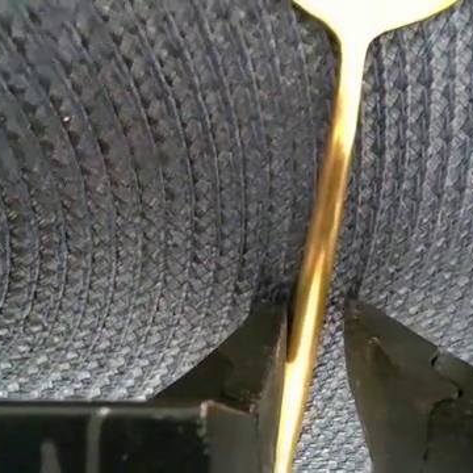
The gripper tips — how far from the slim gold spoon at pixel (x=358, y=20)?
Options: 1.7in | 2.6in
2.6in

